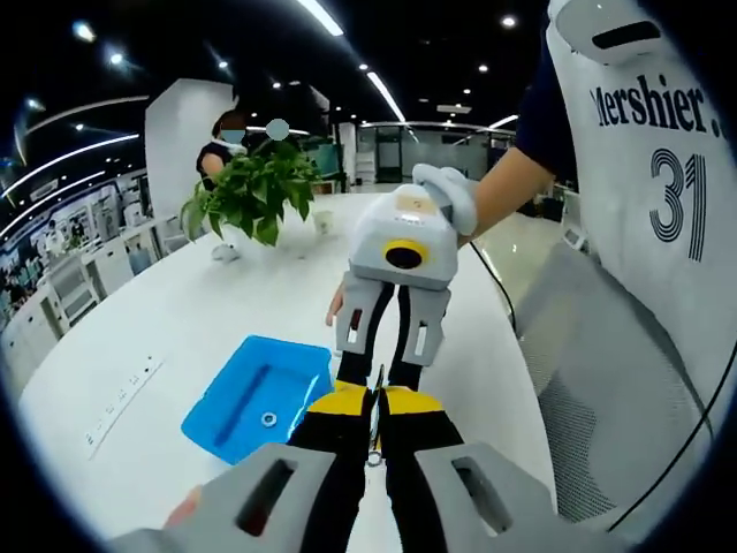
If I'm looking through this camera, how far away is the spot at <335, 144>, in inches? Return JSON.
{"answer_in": 64.4}
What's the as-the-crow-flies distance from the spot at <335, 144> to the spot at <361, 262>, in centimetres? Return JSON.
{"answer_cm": 180.2}
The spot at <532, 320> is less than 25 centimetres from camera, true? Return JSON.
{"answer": false}
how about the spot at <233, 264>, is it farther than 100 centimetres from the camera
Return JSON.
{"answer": false}
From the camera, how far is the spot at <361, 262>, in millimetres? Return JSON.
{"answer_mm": 164}
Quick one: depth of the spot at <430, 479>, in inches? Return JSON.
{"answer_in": 1.7}
